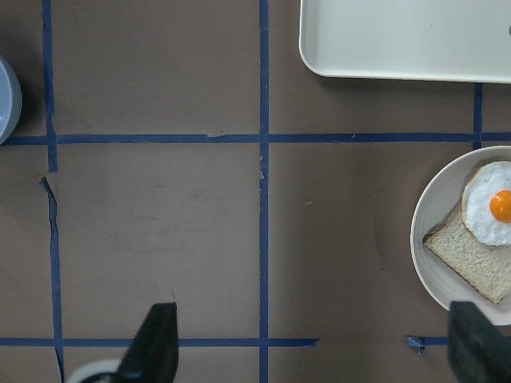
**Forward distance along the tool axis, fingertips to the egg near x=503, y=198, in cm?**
That'd be 31.9 cm.

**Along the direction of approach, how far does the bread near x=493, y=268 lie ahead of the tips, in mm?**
326 mm along the approach axis.

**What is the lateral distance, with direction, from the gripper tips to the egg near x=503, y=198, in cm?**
23.1 cm to the right to line up with the egg near x=503, y=198.

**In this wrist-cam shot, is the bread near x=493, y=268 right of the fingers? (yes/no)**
yes

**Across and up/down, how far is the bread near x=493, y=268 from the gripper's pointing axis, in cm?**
To center the bread near x=493, y=268 on the tool axis, the gripper moves 22.8 cm to the right and 10.6 cm down.

